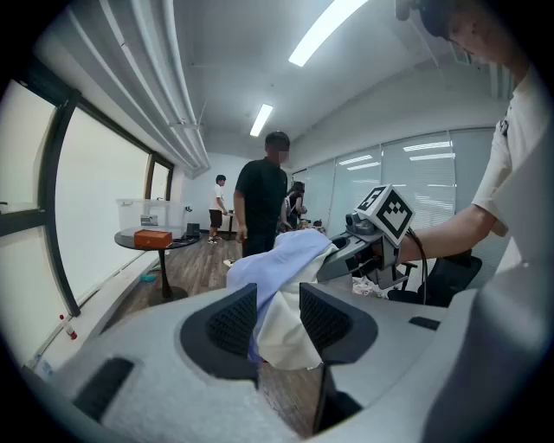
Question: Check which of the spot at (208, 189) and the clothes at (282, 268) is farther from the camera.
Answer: The spot at (208, 189).

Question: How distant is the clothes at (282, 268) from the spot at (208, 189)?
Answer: 421 cm.

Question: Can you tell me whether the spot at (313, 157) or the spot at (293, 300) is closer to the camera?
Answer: The spot at (293, 300).

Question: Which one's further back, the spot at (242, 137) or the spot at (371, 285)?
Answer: The spot at (242, 137).

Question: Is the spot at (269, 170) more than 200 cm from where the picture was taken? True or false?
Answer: False.

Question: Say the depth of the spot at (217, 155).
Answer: 357 cm.

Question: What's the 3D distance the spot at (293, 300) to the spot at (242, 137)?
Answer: 471 cm.

